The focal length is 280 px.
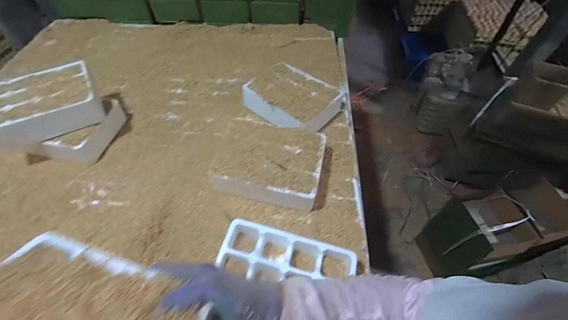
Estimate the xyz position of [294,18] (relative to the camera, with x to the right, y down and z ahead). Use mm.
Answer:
(40, -569, 1119)

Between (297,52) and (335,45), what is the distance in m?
0.191

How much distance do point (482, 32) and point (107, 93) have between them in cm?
232.7

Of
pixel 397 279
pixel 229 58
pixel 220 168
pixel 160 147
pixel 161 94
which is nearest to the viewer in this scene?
pixel 397 279

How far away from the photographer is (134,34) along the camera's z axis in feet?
3.542

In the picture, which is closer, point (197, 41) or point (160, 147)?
point (160, 147)

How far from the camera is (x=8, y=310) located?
0.837 feet

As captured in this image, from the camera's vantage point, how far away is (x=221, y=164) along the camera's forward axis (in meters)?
0.609

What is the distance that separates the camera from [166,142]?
0.755 metres

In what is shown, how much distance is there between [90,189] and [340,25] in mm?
1037

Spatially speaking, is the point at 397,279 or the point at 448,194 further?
the point at 448,194

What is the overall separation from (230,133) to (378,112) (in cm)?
163.8

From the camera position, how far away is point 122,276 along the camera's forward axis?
12.11 inches

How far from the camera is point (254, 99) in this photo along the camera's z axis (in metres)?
0.795

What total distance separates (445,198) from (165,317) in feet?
5.728

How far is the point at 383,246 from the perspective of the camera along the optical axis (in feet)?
4.754

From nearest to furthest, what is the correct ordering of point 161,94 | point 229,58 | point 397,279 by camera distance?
point 397,279 < point 161,94 < point 229,58

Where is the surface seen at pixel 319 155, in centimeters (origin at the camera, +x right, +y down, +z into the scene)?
(8.3, -1.1, 65.0)

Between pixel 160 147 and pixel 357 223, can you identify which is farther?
pixel 160 147

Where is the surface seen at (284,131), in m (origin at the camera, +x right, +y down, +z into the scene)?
(0.000, -0.070, 0.678)

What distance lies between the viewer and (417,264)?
1404 millimetres

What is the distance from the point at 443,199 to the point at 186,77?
1544mm

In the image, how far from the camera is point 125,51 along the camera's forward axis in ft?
3.277
